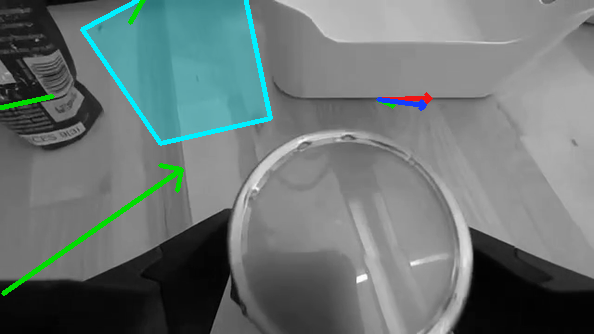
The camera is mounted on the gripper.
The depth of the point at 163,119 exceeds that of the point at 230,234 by 13.4 cm.
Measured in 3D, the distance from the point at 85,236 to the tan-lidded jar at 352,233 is 17.1 cm.
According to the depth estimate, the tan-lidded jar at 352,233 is 7.6 cm from the camera.
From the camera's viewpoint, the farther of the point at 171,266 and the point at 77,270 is the point at 77,270.
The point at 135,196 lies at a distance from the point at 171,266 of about 14.2 cm.
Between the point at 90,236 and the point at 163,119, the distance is 8.7 cm.
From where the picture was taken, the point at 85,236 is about 17.3 cm away.
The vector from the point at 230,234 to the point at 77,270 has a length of 14.5 cm.
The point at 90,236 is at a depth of 17.3 cm.
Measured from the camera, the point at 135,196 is 18.5 cm away.
